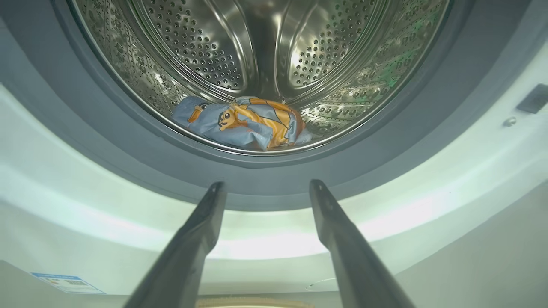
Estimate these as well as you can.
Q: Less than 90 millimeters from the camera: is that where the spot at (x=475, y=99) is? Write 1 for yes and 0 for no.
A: 0
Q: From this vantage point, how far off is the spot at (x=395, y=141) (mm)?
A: About 192 millimeters.
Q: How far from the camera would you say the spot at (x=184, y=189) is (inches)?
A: About 6.7 inches.
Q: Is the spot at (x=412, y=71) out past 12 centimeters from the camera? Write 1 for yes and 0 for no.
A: 1
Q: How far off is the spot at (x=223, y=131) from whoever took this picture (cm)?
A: About 25.3 centimeters.
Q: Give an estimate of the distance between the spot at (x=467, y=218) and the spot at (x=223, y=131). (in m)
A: About 0.293 meters.
